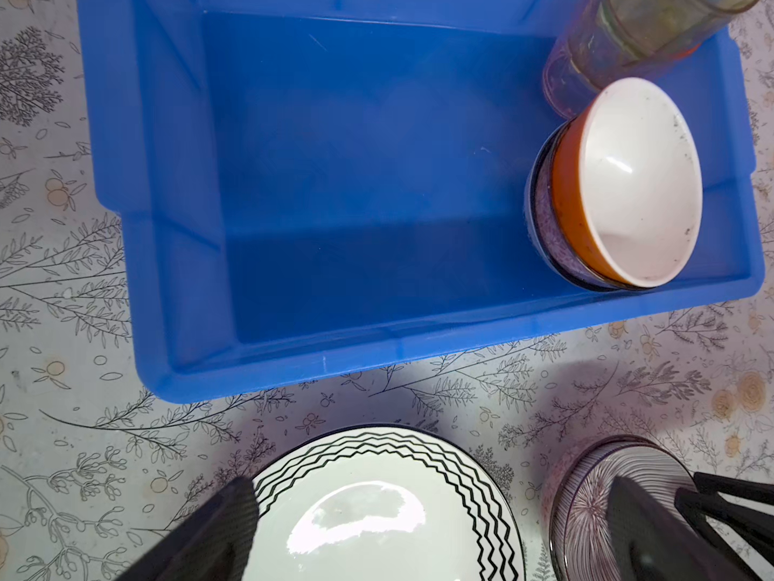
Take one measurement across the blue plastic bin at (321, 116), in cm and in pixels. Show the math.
Physical size ≈ 38.1 cm
Opposite edges: (96, 183), (743, 86)
Size in pixels = √((743 - 96)² + (183 - 86)²) = 654 px
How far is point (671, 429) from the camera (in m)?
0.339
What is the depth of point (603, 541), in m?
0.233
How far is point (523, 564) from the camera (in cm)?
23.6
